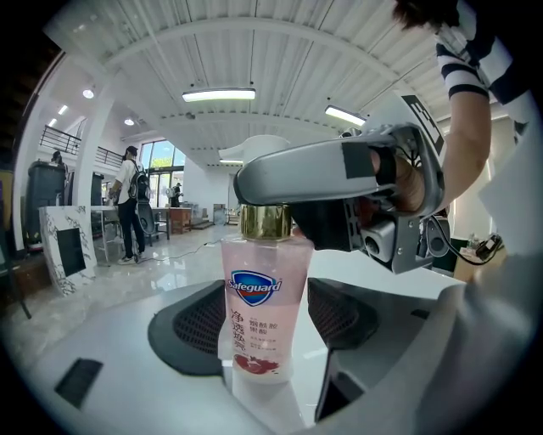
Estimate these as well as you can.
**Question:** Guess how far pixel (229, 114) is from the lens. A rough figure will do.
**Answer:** 226 cm

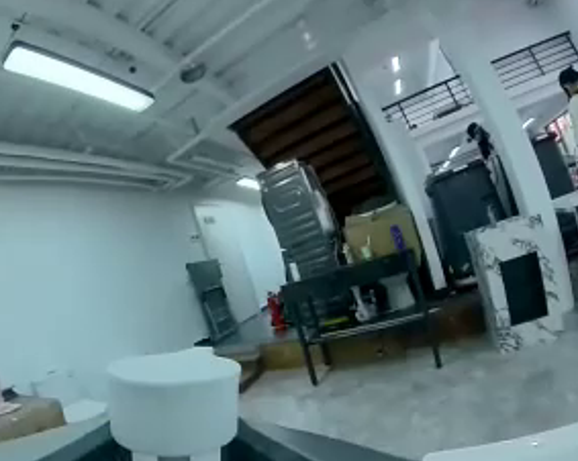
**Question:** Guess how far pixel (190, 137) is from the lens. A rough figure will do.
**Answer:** 339 cm

